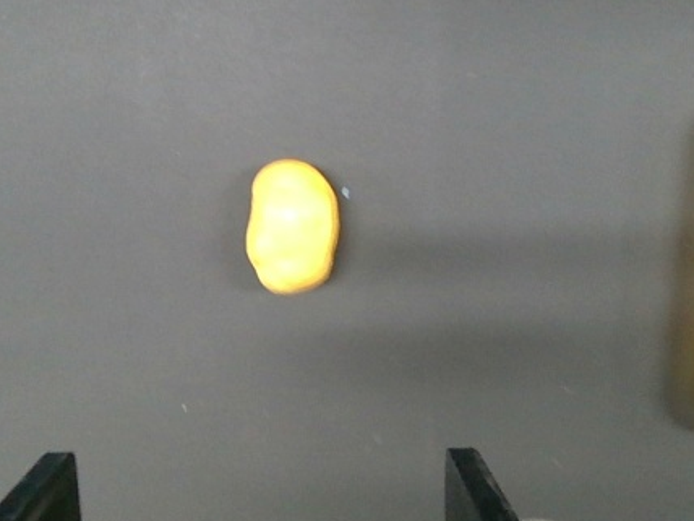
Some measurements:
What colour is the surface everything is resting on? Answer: Grey
Q: distance between point column 613, row 187 and the potato seen at column 294, row 229 in centimeters? Answer: Around 23.6 cm
How far off is the potato seen at column 294, row 229 from whoever took this picture in centimeters? Answer: Around 43.0 cm
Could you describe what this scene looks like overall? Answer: A smooth, rounded yellow object lies on a plain grey surface. Two dark gripper tips show at the bottom edge, and a blurry brownish shape is partly visible at the right edge.
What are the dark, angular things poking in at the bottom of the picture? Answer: The gripper's fingers
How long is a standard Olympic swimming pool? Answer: An Olympic swimming pool is 50 metres long.
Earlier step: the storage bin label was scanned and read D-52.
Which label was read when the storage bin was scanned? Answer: D-52
What's the distance to point column 613, row 187 from the camera position in centimeters? Answer: Around 47.1 cm
Find the distance between point column 135, row 404 and the camera. Use centimeters. Answer: Around 50.2 cm
